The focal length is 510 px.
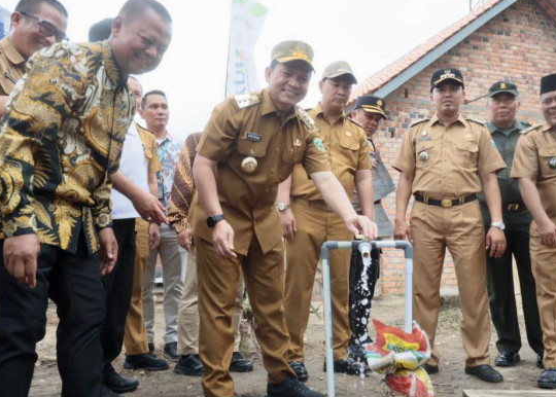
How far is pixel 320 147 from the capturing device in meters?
3.20

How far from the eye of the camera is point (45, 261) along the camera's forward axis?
2.05 metres

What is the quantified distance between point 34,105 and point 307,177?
2353 mm

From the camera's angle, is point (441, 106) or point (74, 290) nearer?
point (74, 290)

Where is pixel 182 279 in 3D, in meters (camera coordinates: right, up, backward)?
(-0.90, -0.77, -4.89)

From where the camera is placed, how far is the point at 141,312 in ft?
13.1

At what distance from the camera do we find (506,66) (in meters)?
9.76

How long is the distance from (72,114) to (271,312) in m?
1.63

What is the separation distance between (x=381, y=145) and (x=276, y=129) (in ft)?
19.9

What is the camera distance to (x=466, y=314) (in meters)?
3.87

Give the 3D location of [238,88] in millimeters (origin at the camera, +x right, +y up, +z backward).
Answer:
(-570, 1589, -7389)

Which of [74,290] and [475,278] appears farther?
[475,278]

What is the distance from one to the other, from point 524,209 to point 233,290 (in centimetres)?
280

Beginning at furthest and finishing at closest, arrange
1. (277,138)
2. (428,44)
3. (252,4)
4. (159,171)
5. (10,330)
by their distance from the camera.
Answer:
1. (428,44)
2. (252,4)
3. (159,171)
4. (277,138)
5. (10,330)

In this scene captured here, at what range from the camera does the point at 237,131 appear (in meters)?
2.93

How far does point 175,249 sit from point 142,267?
0.79m

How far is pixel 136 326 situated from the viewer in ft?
13.1

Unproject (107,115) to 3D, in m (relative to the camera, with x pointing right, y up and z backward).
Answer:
(-0.75, 0.37, -2.30)

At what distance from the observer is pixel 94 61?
218 cm

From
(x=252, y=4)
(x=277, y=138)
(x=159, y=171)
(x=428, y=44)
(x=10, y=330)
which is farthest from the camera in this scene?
(x=428, y=44)

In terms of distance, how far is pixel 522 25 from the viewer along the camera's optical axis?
1002cm

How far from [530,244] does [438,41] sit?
240 inches
